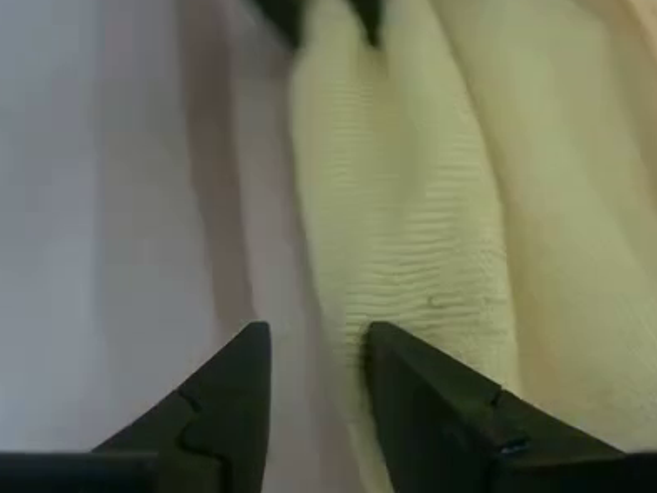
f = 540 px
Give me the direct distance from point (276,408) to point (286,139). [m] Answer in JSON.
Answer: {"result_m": 0.072}
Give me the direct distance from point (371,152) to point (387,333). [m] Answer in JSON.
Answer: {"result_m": 0.046}
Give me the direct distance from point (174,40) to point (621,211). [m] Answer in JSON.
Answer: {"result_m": 0.134}
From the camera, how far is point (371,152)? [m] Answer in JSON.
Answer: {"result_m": 0.128}
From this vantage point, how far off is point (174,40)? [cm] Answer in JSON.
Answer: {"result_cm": 16.8}
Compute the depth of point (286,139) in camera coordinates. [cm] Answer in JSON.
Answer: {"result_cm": 15.1}
